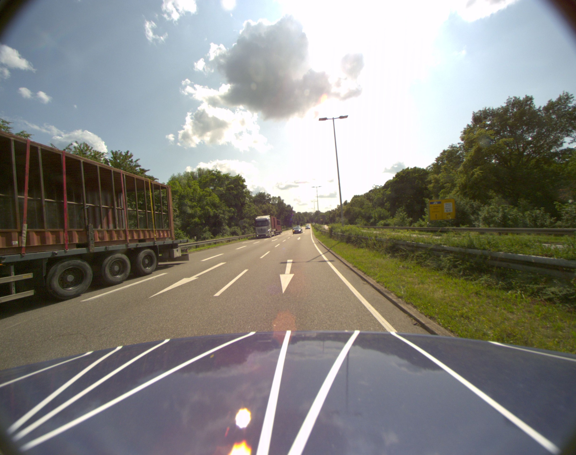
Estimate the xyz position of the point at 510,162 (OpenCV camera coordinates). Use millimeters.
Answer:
(31853, -9746, 29132)

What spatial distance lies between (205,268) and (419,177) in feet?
206

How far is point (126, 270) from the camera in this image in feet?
22.6

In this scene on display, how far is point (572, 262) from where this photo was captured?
3.13 m

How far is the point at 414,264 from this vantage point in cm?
615

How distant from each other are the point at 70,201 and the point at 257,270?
733 centimetres

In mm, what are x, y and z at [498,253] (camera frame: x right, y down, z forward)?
(4308, 490, 4168)

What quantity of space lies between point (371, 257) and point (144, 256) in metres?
9.03

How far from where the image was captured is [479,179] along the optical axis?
22.6m

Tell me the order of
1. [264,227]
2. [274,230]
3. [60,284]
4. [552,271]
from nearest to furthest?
[552,271] < [60,284] < [264,227] < [274,230]

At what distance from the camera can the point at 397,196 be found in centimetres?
5852

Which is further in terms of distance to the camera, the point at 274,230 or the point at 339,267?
the point at 274,230

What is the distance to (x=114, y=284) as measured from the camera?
6.41 meters

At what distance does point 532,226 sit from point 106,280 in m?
26.2

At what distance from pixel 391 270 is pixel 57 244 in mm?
9007

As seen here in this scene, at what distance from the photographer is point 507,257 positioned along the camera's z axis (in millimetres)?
3840

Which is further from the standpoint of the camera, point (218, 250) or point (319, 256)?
point (218, 250)

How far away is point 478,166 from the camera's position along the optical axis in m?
24.9

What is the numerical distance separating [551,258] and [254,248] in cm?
1557

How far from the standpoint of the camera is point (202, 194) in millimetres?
29898

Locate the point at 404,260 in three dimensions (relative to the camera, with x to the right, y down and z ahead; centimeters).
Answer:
(396, 105, 695)

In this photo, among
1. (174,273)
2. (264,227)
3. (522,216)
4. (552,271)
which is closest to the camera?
(552,271)

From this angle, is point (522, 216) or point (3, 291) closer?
point (3, 291)
